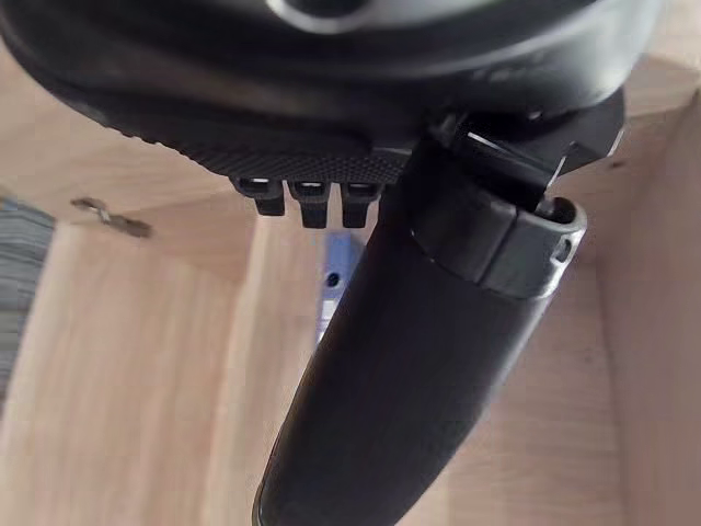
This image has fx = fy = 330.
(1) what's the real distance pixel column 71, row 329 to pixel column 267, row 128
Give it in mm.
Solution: 666 mm
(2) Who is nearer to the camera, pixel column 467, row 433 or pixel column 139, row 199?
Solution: pixel column 467, row 433
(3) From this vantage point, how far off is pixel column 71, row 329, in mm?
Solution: 530 mm
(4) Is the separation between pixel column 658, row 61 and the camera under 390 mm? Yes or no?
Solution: yes
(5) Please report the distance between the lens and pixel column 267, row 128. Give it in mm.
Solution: 55 mm
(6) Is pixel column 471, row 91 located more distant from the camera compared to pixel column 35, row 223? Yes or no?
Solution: no
